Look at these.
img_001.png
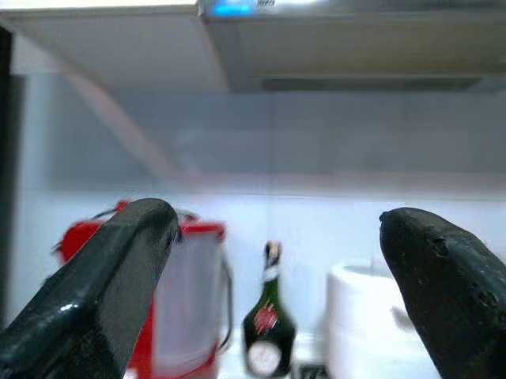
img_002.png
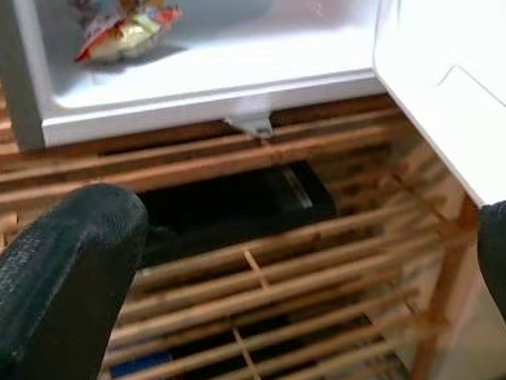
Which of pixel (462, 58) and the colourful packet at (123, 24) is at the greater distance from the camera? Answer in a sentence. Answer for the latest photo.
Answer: Of pixel (462, 58) and the colourful packet at (123, 24), the one with the larger depth is the colourful packet at (123, 24).
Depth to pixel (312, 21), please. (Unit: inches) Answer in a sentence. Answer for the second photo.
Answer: The distance from the camera to pixel (312, 21) comes out to 24.7 inches.
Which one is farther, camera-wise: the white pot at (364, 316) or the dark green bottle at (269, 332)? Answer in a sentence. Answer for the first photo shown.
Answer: Ranking the white pot at (364, 316) and the dark green bottle at (269, 332) by depth, the farther comes out as the dark green bottle.
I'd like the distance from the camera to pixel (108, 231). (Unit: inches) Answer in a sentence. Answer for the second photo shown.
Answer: The camera is separated from pixel (108, 231) by 3.3 inches.
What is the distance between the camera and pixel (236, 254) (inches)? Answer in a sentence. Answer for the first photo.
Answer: The z-distance from the camera to pixel (236, 254) is 26.3 inches.
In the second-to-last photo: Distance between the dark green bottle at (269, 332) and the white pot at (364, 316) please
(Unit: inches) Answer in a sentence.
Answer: The estimated distance from the white pot at (364, 316) to the dark green bottle at (269, 332) is 7.5 inches.
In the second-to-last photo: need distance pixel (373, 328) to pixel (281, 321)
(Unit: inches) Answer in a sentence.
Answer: The distance separating pixel (373, 328) and pixel (281, 321) is roughly 7.6 inches.
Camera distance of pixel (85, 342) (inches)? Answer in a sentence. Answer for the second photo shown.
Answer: The estimated depth of pixel (85, 342) from the camera is 3.1 inches.
